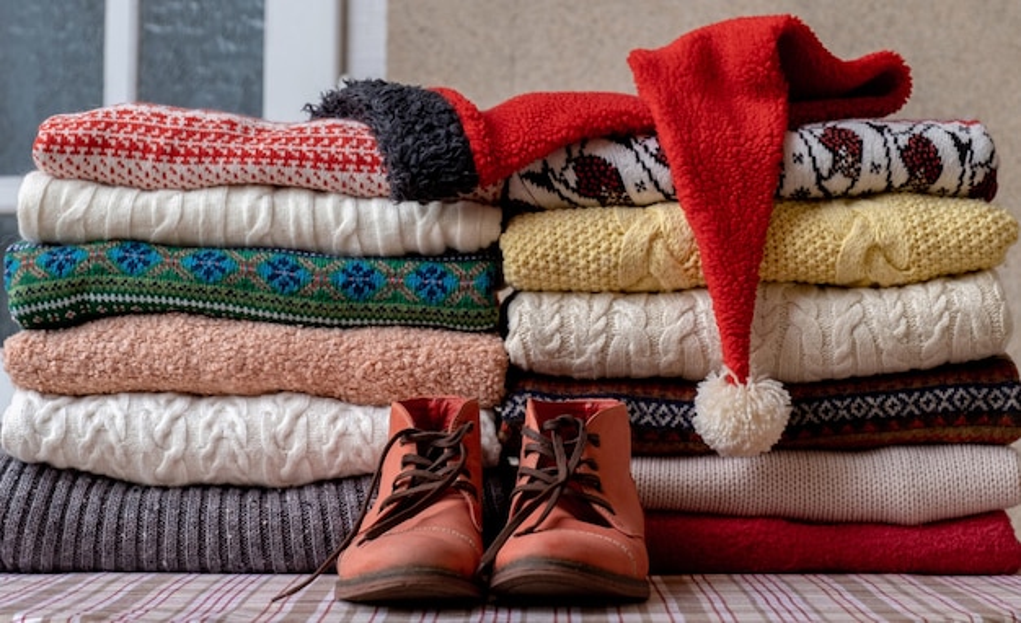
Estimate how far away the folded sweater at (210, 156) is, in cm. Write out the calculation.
Edge pixels: (33, 143), (380, 154)
True size ≈ 28.3 cm
Size in the image = √((380 - 33)² + (154 - 143)²) = 347 px
Focal length ≈ 1040 px
Depth = focal length × true size / size in the image = 1040 × 28.3 / 347 = 84.8 cm
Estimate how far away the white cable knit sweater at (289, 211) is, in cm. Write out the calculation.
Edge pixels: (18, 205), (502, 226)
True size ≈ 39.9 cm
Size in the image = √((502 - 18)² + (226 - 205)²) = 484 px
Depth = focal length × true size / size in the image = 1040 × 39.9 / 484 = 85.7 cm
